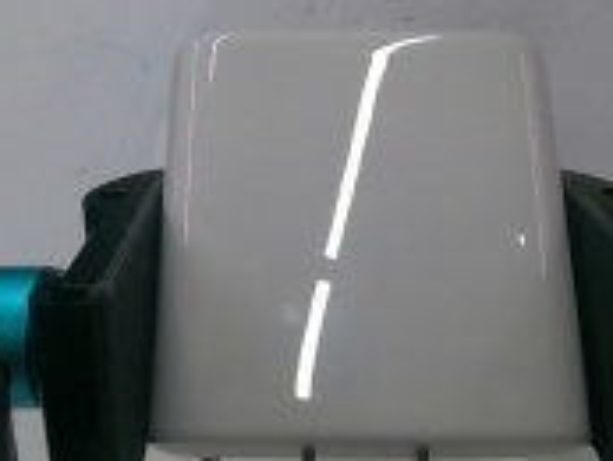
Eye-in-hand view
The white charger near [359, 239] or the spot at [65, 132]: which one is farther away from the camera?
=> The spot at [65, 132], by depth.
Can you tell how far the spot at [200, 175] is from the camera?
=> 9.5 centimeters from the camera.
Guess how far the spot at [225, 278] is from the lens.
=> It's about 9.1 centimeters away.
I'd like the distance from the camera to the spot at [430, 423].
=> Roughly 8.7 centimeters.
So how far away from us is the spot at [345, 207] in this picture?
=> Looks like 9.4 centimeters.
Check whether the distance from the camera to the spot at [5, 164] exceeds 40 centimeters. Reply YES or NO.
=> NO
